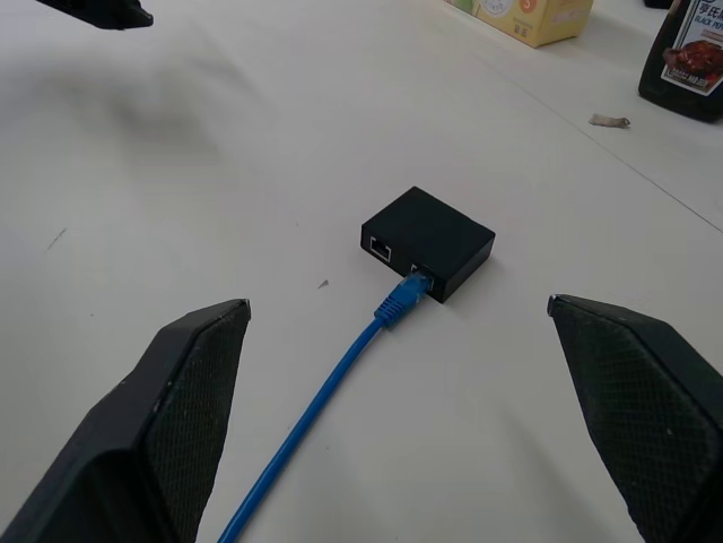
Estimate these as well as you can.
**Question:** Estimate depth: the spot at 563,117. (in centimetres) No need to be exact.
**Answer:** approx. 34 centimetres

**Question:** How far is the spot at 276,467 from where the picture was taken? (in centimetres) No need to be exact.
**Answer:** approx. 15 centimetres

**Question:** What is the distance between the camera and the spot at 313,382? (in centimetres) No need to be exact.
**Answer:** approx. 19 centimetres

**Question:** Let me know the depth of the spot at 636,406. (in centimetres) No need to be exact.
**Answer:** approx. 7 centimetres

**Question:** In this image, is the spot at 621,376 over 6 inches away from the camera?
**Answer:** nope

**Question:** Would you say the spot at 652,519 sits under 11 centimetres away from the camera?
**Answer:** yep

